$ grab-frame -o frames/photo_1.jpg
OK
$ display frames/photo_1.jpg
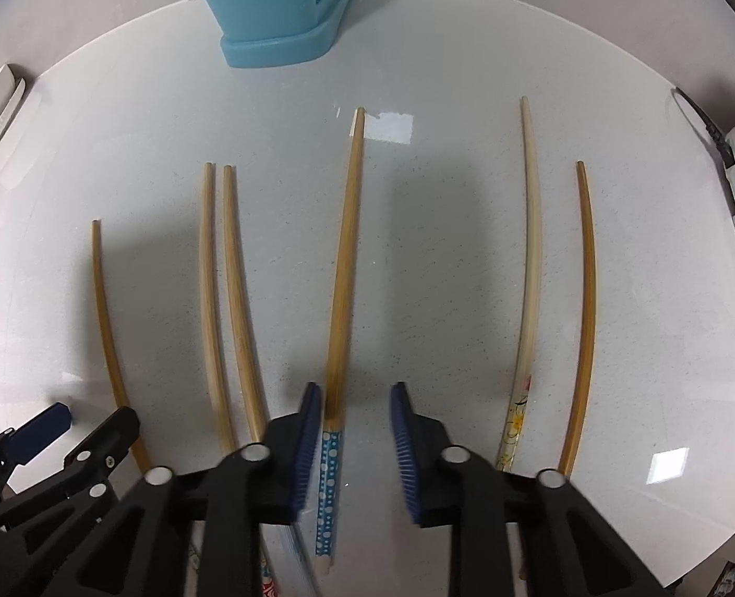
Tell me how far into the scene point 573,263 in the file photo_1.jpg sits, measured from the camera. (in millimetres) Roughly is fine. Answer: The camera is 132 mm from point 573,263 in the file photo_1.jpg.
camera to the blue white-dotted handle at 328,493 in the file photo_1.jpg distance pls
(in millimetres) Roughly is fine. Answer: It's roughly 114 mm from the lens.
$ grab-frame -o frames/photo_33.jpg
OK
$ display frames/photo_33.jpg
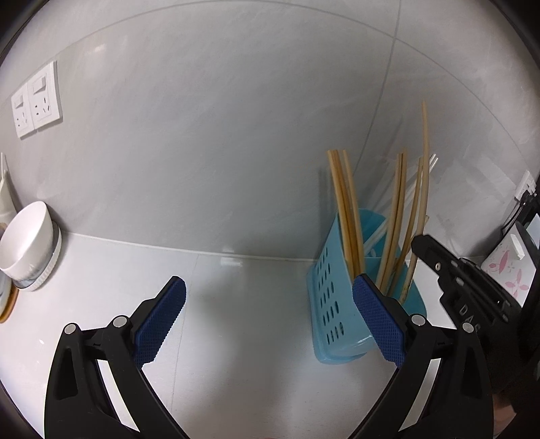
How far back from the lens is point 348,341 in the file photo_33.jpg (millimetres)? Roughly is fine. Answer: Estimated at 160 mm.
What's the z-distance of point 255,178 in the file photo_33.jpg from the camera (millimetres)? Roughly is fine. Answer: That's 216 mm.
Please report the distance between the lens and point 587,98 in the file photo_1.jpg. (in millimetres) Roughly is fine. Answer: Point 587,98 in the file photo_1.jpg sits about 154 mm away.
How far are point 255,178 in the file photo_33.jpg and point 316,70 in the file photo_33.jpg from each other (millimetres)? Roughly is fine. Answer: ~125 mm
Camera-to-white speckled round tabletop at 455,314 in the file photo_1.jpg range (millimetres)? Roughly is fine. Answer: 128 mm or so.
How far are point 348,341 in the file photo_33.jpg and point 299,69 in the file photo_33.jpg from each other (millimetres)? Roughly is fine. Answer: Around 244 mm, point to point.
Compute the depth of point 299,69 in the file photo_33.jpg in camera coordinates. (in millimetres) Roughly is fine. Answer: Roughly 137 mm from the viewpoint.
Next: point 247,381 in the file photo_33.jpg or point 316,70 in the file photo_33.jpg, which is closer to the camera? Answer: It looks like point 316,70 in the file photo_33.jpg is nearer.
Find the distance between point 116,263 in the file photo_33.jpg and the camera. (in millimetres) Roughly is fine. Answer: It's 264 mm away.
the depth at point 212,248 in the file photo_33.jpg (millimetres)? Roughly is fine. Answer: Maybe 298 mm.
